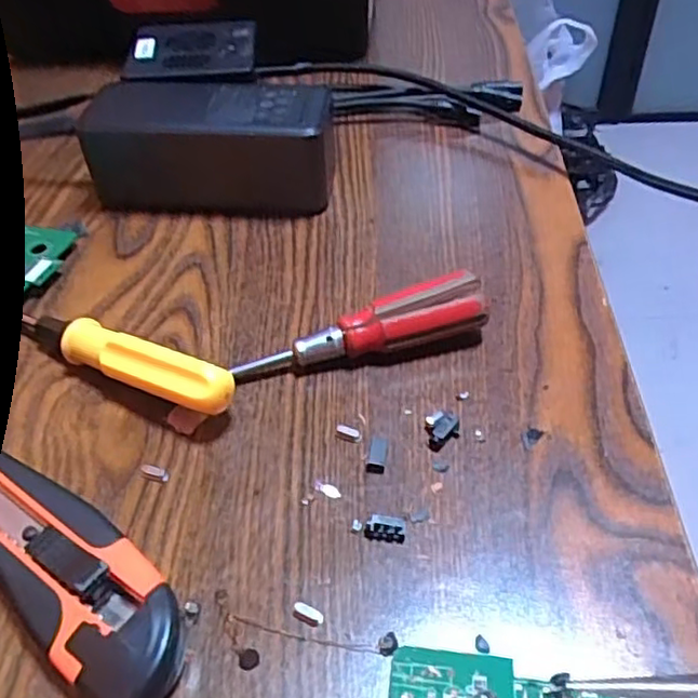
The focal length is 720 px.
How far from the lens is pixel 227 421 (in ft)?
0.943

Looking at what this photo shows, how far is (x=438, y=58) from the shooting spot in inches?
20.78

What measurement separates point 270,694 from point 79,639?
59 millimetres

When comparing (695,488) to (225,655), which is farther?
(695,488)

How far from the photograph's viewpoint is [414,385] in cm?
30.2

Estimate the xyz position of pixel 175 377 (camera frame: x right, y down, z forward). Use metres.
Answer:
(-0.066, 0.011, 0.275)

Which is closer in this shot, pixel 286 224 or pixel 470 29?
pixel 286 224

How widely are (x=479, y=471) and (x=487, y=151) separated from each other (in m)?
0.233

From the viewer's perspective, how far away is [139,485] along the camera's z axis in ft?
0.887

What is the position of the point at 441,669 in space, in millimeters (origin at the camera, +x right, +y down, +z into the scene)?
(28, 97, 217)

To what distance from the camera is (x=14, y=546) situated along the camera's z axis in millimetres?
236

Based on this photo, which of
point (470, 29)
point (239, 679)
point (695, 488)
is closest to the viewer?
point (239, 679)

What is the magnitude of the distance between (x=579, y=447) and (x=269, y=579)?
12.7 centimetres

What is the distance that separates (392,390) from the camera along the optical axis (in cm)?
30.0

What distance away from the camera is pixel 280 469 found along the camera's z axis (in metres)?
0.273

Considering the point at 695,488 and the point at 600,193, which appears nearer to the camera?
the point at 695,488

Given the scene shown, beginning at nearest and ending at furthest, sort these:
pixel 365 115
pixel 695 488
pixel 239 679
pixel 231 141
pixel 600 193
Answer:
pixel 239 679 → pixel 231 141 → pixel 365 115 → pixel 695 488 → pixel 600 193

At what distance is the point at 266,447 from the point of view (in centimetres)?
28.1

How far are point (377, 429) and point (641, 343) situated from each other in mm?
1130

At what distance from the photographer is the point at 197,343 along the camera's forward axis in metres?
0.321

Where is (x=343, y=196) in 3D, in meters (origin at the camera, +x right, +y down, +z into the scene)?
(-0.003, -0.085, 0.397)

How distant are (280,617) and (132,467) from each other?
0.086 meters

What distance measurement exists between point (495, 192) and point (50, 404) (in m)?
0.252
